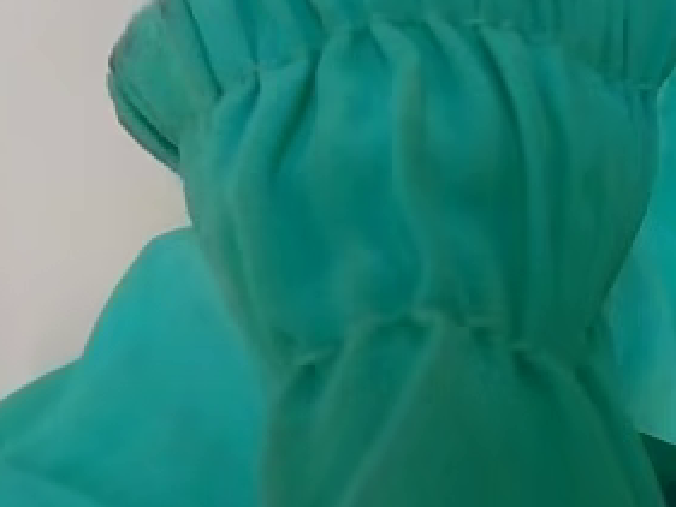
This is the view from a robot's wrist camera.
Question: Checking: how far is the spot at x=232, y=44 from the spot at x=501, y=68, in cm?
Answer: Roughly 2.0 centimetres in a straight line.

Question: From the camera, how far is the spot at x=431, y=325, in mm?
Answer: I'd say 64 millimetres.

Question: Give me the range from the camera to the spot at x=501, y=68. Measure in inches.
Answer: Maybe 2.8 inches.

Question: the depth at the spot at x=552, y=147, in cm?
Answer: 7.1 centimetres, roughly.

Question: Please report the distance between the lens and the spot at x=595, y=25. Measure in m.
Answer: Somewhere near 0.077 metres.

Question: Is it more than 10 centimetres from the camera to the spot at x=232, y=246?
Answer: No.

